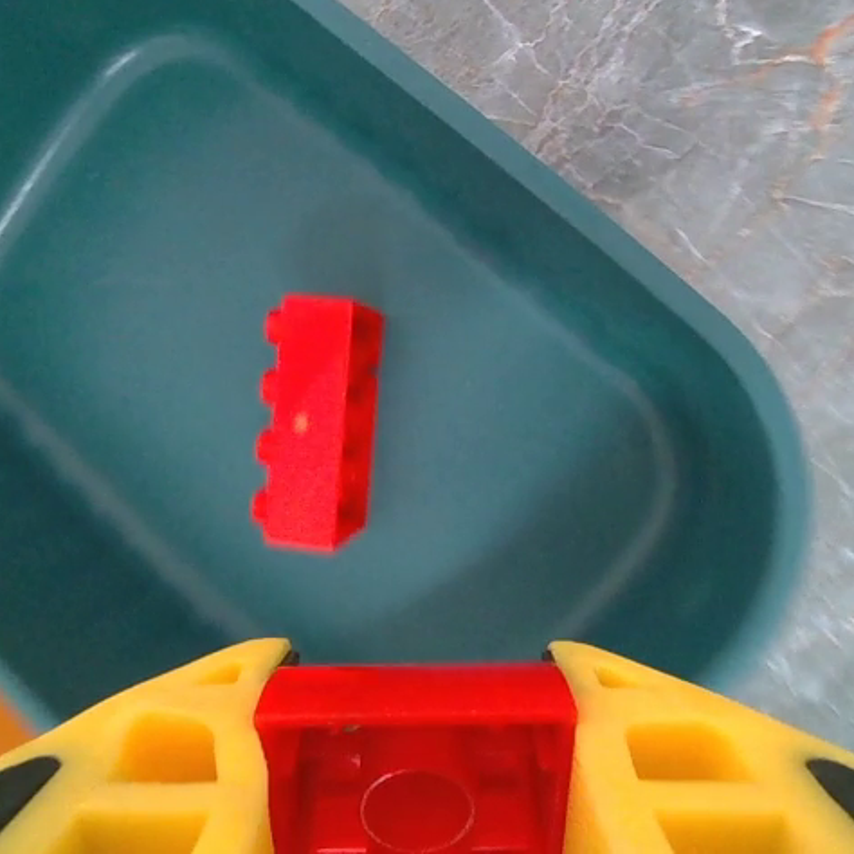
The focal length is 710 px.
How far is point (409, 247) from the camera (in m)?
0.202
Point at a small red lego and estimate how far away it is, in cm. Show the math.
Location: (418, 746)
Edge pixels: (265, 758), (572, 758)
Span in the image = 572 - 265 = 307 px
True span ≈ 2.8 cm
Depth = focal length × true span / span in the image = 710 × 2.8 / 307 = 6.5 cm
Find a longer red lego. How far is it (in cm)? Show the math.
Location: (319, 422)
Edge pixels: (306, 552), (327, 297)
Span in the image = √((327 - 306)² + (552 - 297)²) = 256 px
True span ≈ 6.5 cm
Depth = focal length × true span / span in the image = 710 × 6.5 / 256 = 18.0 cm
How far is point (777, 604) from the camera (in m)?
0.128
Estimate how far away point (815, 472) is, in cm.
18.8
